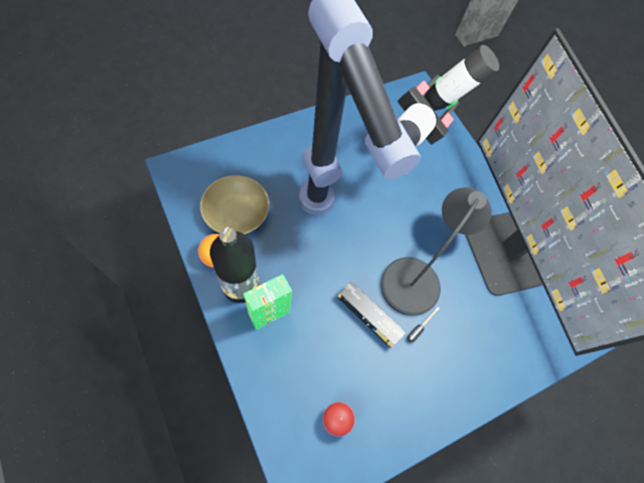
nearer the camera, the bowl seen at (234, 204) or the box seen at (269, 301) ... The box
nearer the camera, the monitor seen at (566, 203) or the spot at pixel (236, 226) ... The monitor seen at (566, 203)
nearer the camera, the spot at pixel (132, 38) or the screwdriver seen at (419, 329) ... The screwdriver seen at (419, 329)
